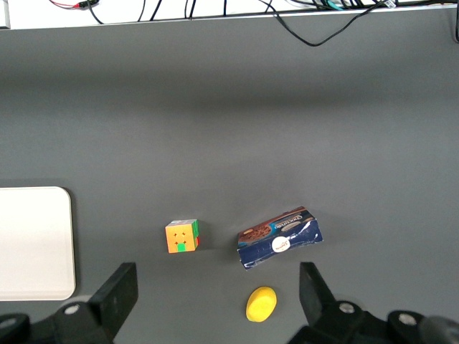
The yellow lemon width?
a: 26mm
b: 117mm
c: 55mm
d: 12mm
c: 55mm
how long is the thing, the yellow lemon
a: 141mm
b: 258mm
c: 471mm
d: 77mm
d: 77mm
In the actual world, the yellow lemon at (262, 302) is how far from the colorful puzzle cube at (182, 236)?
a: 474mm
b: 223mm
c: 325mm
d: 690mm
b: 223mm
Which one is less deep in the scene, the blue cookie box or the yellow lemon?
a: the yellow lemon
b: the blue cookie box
b: the blue cookie box
